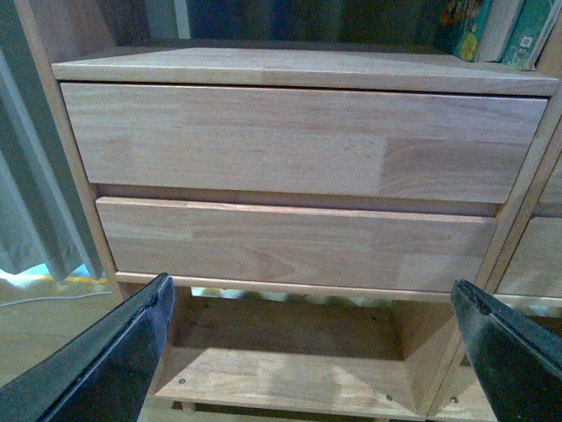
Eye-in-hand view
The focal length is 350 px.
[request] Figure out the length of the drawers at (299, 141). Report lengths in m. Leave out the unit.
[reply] 0.545
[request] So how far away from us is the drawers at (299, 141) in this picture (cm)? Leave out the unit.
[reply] 41.5
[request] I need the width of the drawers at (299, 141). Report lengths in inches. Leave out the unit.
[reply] 4.9
